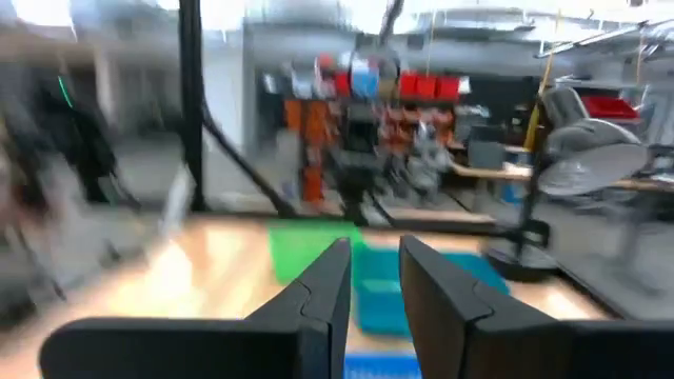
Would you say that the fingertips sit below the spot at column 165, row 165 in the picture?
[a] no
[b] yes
[b] yes
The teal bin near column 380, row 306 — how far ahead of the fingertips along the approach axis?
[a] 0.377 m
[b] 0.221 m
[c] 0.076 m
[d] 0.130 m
[b] 0.221 m
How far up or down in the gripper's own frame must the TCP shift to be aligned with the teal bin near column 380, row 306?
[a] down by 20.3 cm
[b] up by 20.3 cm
[a] down by 20.3 cm
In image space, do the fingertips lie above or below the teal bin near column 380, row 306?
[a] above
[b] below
[a] above
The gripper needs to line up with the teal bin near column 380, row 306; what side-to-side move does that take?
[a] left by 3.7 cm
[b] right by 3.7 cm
[b] right by 3.7 cm
